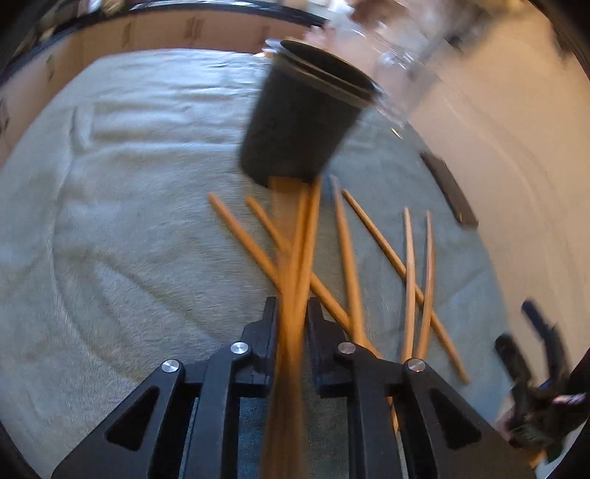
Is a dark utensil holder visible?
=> yes
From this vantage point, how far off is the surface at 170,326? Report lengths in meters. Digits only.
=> 0.11
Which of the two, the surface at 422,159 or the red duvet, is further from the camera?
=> not in the image
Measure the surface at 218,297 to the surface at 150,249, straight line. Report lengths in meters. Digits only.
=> 0.05
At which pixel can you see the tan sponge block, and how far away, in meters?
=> no tan sponge block visible
